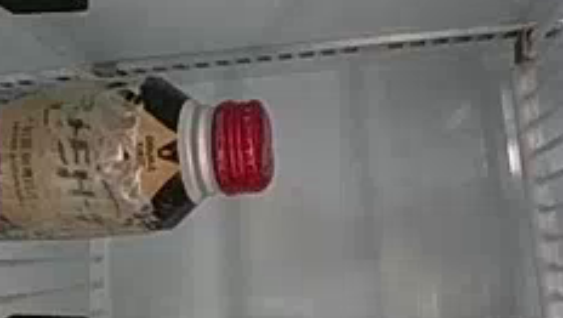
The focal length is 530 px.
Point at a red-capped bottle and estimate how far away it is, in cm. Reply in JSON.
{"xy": [86, 159], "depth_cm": 19.1}
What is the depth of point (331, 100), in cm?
36.3
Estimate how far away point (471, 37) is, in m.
0.330
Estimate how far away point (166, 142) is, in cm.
19.4
